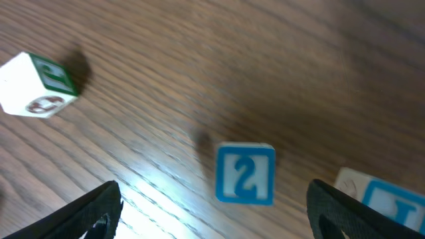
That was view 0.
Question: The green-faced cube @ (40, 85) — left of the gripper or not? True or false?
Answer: true

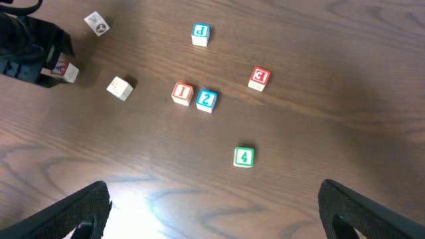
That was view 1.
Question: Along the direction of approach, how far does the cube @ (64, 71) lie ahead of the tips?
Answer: Close to 33.0 centimeters.

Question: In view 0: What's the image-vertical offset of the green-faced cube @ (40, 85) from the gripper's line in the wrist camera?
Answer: That's 3.4 centimeters up, gripper frame.

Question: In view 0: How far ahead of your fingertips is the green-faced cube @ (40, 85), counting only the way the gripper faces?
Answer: About 5.8 centimeters.

